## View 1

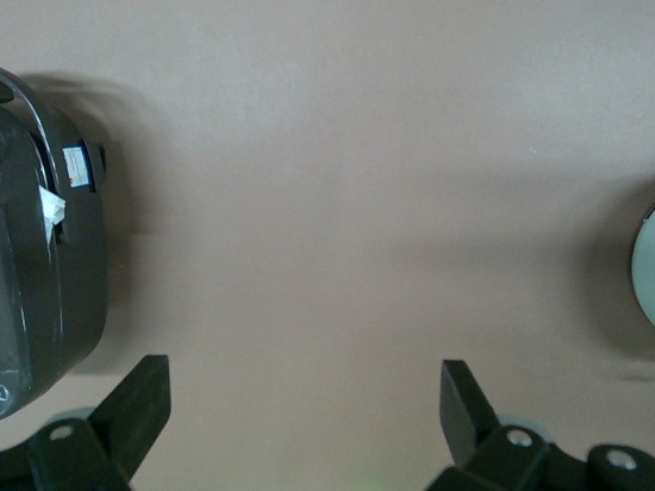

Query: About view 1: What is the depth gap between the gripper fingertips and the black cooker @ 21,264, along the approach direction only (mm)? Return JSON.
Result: {"answer_mm": 285}
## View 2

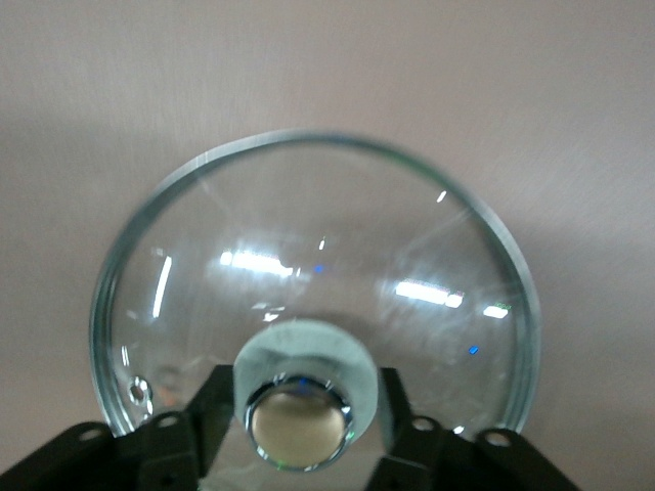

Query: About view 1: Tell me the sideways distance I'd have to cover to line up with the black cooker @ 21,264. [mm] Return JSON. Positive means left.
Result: {"left_mm": 298}
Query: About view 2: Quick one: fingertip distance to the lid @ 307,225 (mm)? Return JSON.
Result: {"answer_mm": 87}
